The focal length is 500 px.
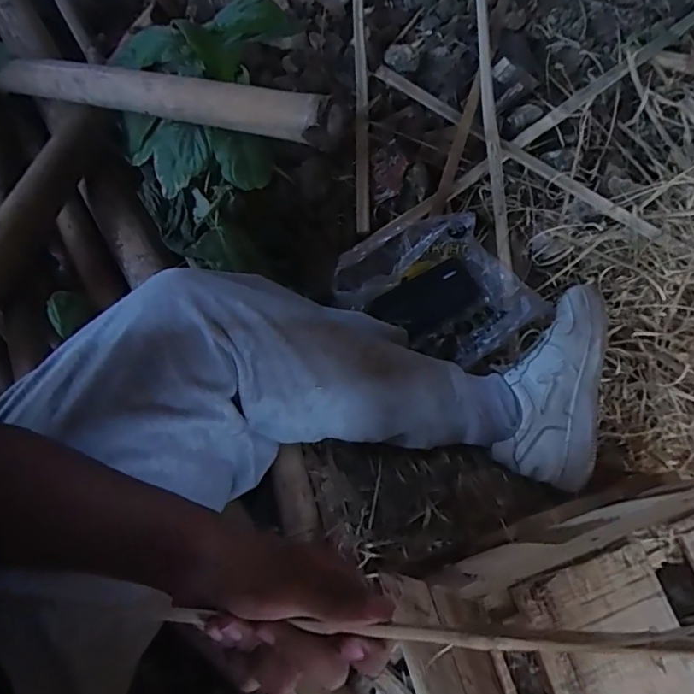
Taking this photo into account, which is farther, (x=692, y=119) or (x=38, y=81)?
(x=692, y=119)

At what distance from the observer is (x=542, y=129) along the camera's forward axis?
0.888 meters

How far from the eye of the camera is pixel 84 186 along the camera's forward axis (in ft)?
2.417

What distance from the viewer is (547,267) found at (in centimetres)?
84.0

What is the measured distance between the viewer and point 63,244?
0.753m

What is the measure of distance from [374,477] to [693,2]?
3.713ft

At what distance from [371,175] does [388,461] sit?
1.565 ft

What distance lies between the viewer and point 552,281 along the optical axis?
81.7 cm

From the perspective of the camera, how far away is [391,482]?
722 millimetres

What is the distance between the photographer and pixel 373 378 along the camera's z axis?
57.8 centimetres

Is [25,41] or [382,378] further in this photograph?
[25,41]

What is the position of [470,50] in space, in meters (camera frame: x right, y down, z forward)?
(0.237, -0.566, 0.929)

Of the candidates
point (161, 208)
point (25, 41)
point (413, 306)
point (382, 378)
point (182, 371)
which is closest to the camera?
point (182, 371)

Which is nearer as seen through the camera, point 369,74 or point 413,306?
point 413,306

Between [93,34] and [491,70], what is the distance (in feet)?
2.516

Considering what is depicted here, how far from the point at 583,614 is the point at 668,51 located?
109.8 cm

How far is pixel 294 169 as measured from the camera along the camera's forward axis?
33.55 inches

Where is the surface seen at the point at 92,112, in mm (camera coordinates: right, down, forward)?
(-391, -362, 762)

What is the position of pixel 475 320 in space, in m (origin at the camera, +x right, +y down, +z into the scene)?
(0.199, -0.042, 0.769)

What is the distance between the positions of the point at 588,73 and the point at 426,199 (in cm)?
44.4

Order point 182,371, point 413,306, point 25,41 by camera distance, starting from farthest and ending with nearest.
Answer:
1. point 25,41
2. point 413,306
3. point 182,371

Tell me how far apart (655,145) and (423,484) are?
765mm

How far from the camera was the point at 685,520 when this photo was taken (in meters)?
0.333
